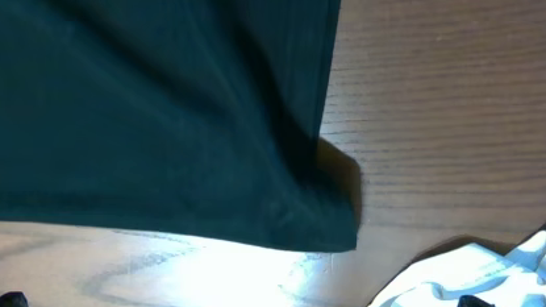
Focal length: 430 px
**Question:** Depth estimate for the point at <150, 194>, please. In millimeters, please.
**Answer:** 264

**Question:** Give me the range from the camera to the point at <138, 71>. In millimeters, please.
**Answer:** 230

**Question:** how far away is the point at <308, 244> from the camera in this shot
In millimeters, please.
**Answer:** 266

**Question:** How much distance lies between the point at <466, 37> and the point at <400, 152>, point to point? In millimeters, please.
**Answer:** 64

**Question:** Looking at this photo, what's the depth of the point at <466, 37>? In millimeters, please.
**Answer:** 209

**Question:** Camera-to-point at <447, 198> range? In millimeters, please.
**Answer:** 245

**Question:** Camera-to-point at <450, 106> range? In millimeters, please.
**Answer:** 223

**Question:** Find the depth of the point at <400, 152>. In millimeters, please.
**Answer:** 236

